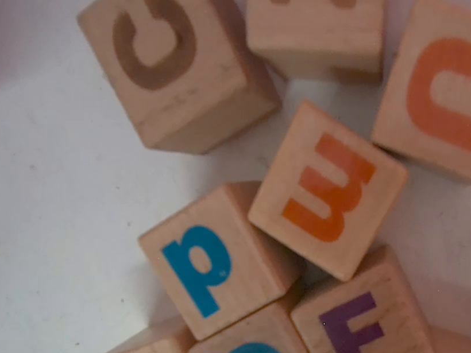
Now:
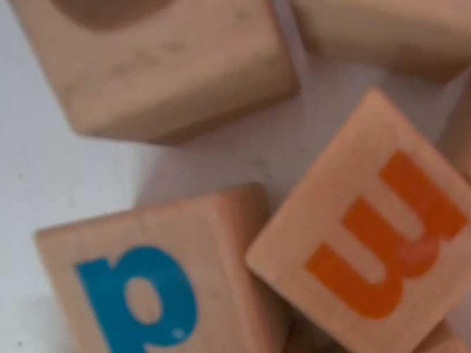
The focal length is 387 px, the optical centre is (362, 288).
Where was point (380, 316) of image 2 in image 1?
[333, 239]
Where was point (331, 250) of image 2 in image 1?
[295, 202]
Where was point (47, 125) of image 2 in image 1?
[131, 153]
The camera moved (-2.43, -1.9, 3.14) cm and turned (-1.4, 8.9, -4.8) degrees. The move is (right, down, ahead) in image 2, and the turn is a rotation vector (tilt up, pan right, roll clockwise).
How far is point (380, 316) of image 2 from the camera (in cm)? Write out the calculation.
Match in image 1: (333, 239)
Lens distortion: small
Without the rotation = (333, 239) rotated by (1.4, -8.9, 4.8) degrees = (276, 223)
Parallax in x = 276 − 380 = -104 px
Pixels from centre = 276 − 362 = -86 px
Depth = (focal length × move right − pixels from centre × move ahead) ÷ parallax = (387 × (-2.43) − (-86) × 3.14) ÷ (-104) = (-940.41 − (-270.04)) ÷ (-104) = -670.37 ÷ (-104) = 6.4 cm
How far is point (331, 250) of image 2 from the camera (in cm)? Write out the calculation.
Match in image 1: (295, 202)
Lens distortion: small, but non-square pixels can throw off triangulation
Depth by eye ≈ 5.7 cm
